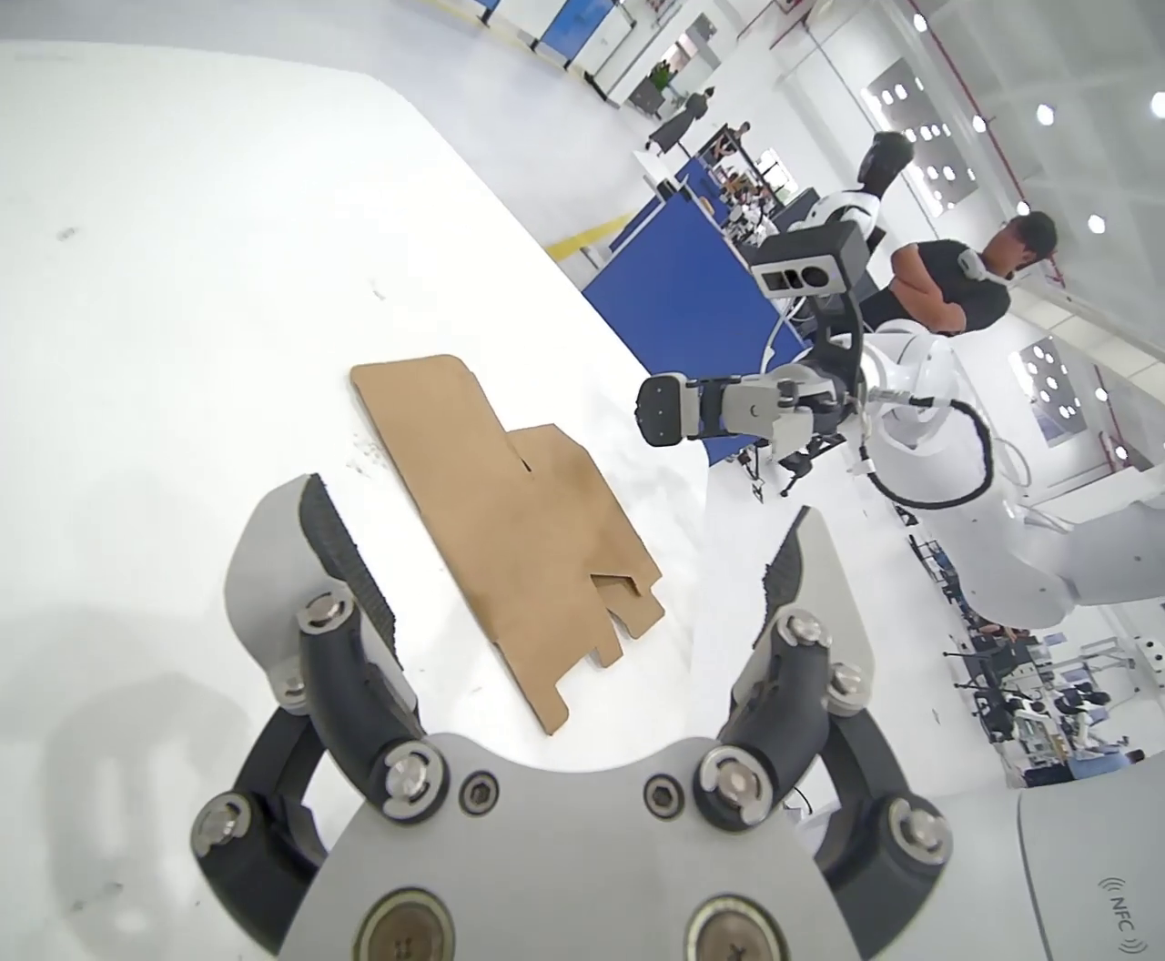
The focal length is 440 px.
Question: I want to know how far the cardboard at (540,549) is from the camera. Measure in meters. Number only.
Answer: 0.28

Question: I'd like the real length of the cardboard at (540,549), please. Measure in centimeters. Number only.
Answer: 24

